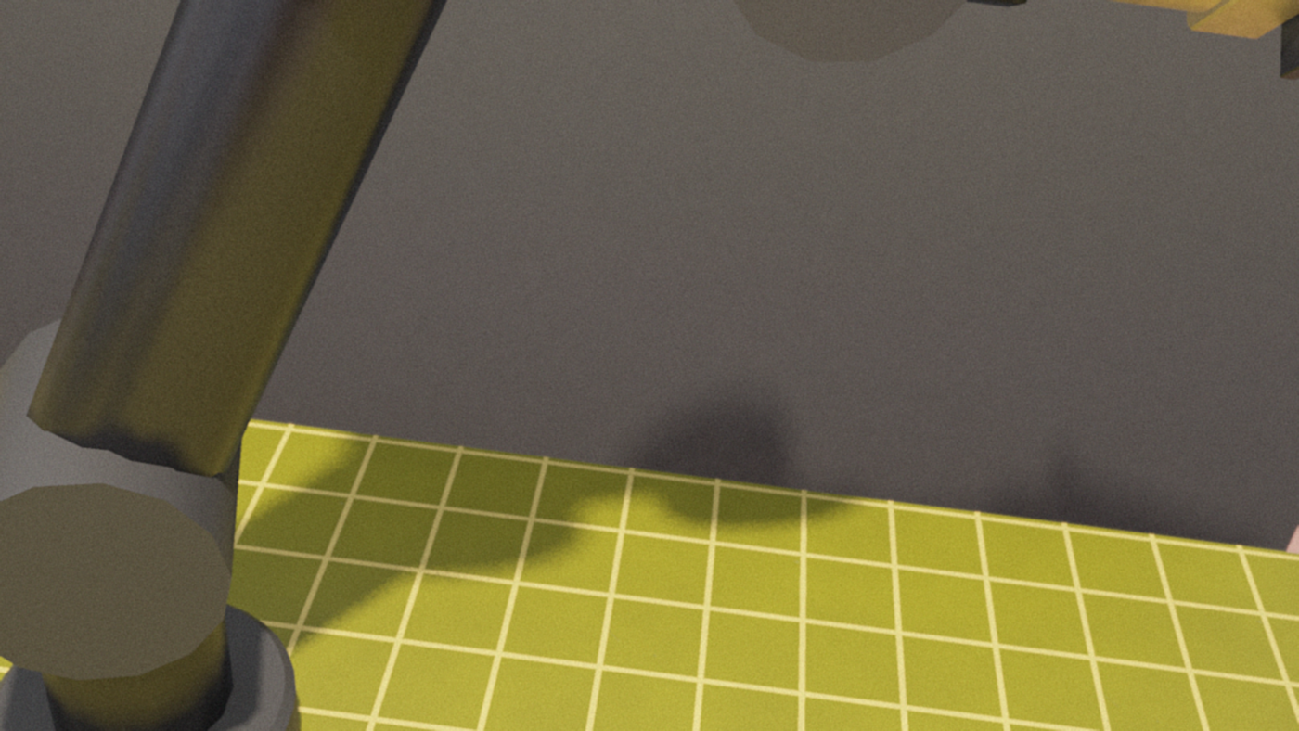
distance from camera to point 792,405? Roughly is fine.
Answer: Roughly 950mm
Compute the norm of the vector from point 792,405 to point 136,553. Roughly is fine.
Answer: Roughly 554mm
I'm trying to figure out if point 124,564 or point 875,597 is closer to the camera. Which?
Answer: Point 124,564
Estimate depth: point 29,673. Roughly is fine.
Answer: Roughly 567mm
